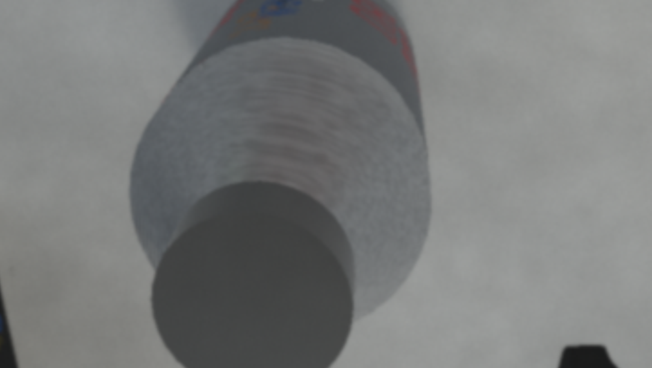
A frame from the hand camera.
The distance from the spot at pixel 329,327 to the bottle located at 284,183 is 1.0 inches.
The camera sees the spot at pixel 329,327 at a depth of 6.3 inches.
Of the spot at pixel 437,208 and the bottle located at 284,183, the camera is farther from the spot at pixel 437,208.
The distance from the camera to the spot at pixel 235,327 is 6.3 inches.
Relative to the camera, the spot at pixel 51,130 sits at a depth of 11.8 inches.
